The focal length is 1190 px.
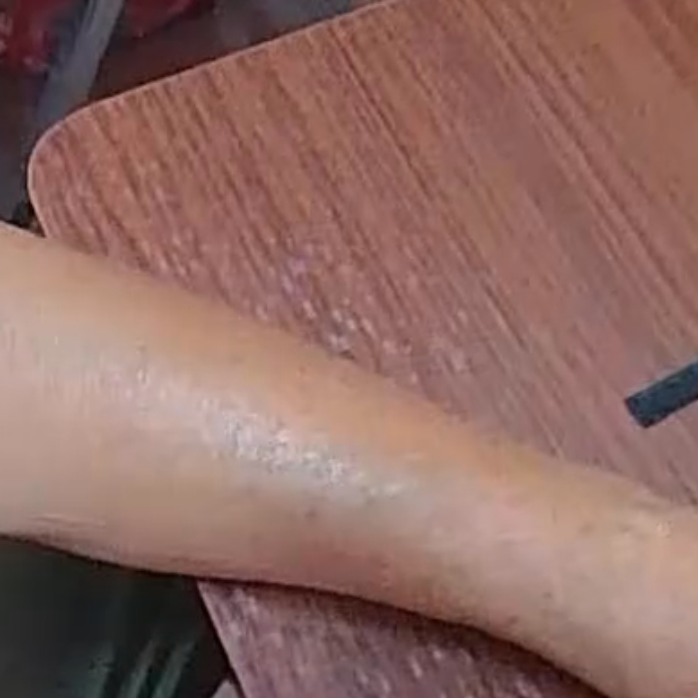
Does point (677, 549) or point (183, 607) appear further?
point (183, 607)

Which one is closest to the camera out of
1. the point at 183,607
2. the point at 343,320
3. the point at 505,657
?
the point at 505,657

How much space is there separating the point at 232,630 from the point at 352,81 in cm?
17.2

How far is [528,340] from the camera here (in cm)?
32.8

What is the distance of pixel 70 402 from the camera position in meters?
0.25

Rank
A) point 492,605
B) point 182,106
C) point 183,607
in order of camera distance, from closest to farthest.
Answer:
1. point 492,605
2. point 182,106
3. point 183,607

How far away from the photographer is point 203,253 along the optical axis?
342 millimetres

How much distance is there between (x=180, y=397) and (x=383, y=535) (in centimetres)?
5.2

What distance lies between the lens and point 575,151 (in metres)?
0.35

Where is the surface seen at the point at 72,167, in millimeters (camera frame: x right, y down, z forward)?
(-82, -54, 352)

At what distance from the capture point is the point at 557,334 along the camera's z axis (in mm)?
329

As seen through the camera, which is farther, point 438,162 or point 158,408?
point 438,162

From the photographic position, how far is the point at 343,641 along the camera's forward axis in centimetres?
28.7

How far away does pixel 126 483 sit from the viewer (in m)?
0.25

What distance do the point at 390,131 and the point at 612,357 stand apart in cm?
9.6

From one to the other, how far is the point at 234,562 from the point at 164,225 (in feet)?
0.39

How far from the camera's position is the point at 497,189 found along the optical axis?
1.147ft

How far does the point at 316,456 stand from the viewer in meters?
0.25

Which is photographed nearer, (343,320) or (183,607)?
(343,320)

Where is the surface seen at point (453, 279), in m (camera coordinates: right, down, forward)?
(0.029, -0.020, 0.339)

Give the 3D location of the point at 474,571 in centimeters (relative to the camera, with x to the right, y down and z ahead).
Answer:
(2.5, 4.5, 24.0)

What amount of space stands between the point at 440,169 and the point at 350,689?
155mm

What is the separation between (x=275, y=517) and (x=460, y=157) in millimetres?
147
